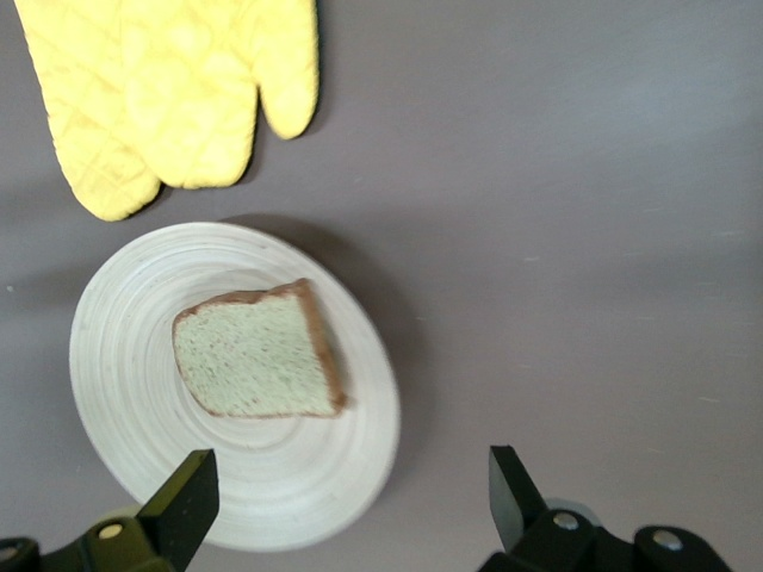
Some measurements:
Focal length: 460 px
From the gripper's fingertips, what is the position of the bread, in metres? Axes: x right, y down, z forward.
(-0.095, -0.008, 0.209)
